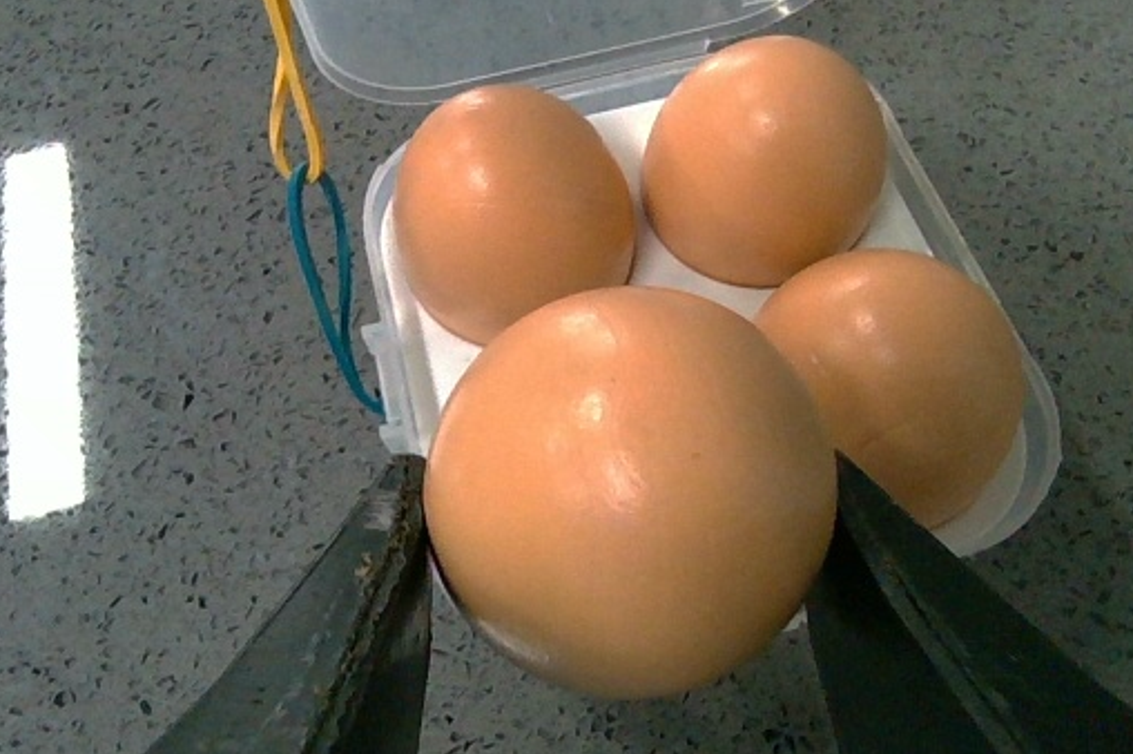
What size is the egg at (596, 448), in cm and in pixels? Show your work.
True size ≈ 3.9 cm
Endpoints: (508, 331), (751, 654)
Apparent size = sqrt((751 - 508)^2 + (654 - 331)^2) = 404 px
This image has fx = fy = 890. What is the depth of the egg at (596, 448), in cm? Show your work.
Distance from the camera = focal length * true size / apparent size = 890 * 3.9 / 404 = 8.6 cm
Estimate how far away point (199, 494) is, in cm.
17.4
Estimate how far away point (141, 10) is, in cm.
24.2
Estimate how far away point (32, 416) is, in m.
0.185
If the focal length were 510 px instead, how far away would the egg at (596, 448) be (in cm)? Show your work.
Distance from the camera = focal length * true size / apparent size = 510 * 3.9 / 404 = 4.9 cm
